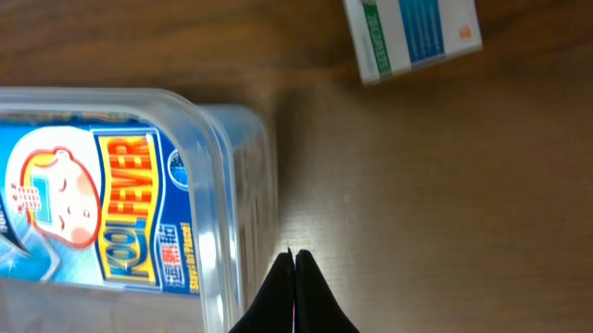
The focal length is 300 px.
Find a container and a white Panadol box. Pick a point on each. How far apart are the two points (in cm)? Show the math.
Container: at (139, 185), depth ~ 17.3 cm
White Panadol box: at (410, 32), depth ~ 12.5 cm
Difference across the image ~ 15.4 cm
Depth difference = 17.3 - 12.5 = 4.8 cm
Straight-line distance = sqrt(difference across the image**2 + depth difference**2) = sqrt(15.4**2 + 4.8**2) = 16.1 cm
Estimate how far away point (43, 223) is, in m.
0.20
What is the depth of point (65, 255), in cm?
19.8
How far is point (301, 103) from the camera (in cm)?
16.9
